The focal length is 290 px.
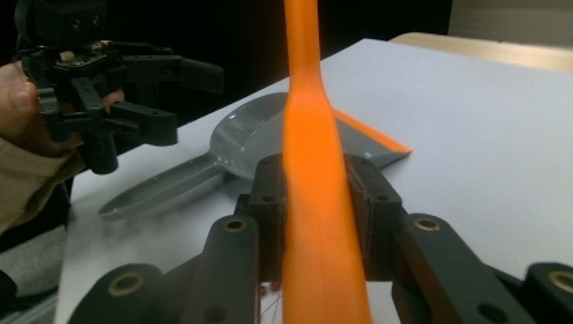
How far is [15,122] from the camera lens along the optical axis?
0.703 feet

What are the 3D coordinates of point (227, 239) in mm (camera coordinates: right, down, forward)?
(-13, 17, 65)

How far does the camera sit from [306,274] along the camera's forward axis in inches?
2.81

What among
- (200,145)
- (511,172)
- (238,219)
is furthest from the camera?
(200,145)

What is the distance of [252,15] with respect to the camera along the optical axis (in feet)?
2.704

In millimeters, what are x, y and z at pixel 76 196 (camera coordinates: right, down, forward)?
(-248, 42, 344)

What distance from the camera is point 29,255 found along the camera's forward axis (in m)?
1.294

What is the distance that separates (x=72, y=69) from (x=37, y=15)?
0.038 m

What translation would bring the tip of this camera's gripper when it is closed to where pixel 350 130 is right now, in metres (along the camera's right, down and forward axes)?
(0.057, -0.038, 0.187)

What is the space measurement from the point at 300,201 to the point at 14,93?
0.731 feet

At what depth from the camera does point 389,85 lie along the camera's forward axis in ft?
1.190

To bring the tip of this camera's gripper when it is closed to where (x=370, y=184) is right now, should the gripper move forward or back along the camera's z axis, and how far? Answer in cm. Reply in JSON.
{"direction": "back", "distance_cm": 3.0}

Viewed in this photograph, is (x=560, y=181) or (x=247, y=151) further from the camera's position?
(x=247, y=151)

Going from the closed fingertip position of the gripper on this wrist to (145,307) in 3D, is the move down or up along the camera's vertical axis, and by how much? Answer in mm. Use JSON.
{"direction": "down", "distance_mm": 19}

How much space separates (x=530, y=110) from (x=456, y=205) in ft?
0.462

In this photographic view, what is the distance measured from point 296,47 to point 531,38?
1486mm

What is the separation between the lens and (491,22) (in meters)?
1.223

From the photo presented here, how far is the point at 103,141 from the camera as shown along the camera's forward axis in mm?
252

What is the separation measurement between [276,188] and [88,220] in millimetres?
303

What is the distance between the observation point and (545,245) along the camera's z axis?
170 millimetres

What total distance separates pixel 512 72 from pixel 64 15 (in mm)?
416

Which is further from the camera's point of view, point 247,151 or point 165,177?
point 247,151

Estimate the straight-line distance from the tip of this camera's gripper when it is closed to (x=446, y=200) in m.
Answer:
0.147

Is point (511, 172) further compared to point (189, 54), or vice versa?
point (189, 54)

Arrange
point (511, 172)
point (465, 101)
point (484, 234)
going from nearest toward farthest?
1. point (484, 234)
2. point (511, 172)
3. point (465, 101)

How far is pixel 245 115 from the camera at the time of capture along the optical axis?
0.347 meters

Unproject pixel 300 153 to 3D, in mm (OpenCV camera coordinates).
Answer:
(5, -3, 91)
